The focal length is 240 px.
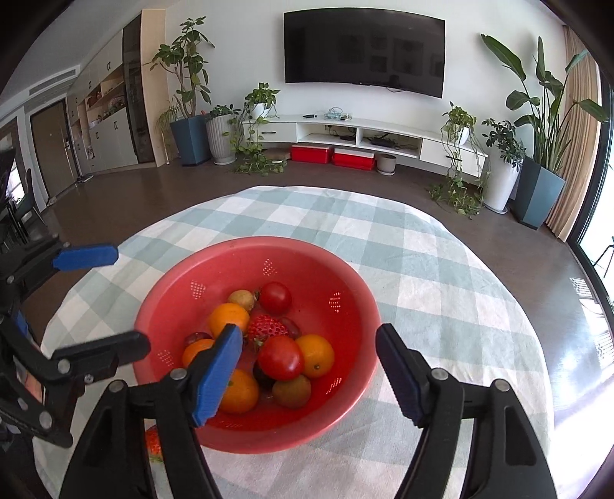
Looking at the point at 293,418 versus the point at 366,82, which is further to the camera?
the point at 366,82

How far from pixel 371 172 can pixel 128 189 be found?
2509mm

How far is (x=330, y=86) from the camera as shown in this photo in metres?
1.592

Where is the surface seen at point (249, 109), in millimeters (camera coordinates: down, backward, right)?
(-1415, -1733, -527)

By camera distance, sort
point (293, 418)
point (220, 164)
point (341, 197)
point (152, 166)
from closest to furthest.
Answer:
point (293, 418), point (341, 197), point (220, 164), point (152, 166)

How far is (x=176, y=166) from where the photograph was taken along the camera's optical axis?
7.431 feet

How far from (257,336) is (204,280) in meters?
0.086

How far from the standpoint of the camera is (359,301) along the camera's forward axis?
0.180m

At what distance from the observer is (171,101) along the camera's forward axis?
6.573ft

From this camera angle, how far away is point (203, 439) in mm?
96

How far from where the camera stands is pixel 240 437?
102 millimetres

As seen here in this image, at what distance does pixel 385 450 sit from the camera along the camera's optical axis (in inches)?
5.21

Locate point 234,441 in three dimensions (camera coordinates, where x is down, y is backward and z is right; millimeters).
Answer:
(96, -98, -40)

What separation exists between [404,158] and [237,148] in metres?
1.534

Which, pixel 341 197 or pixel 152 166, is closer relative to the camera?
pixel 341 197

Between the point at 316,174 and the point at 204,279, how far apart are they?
172.7 cm

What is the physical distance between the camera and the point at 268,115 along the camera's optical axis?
71.51 inches

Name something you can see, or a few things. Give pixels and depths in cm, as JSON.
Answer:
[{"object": "red colander bowl", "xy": [345, 299], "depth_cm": 19.7}, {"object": "green-and-white checked cloth", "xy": [441, 245], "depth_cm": 32.0}, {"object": "strawberry", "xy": [267, 326], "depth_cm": 18.6}]
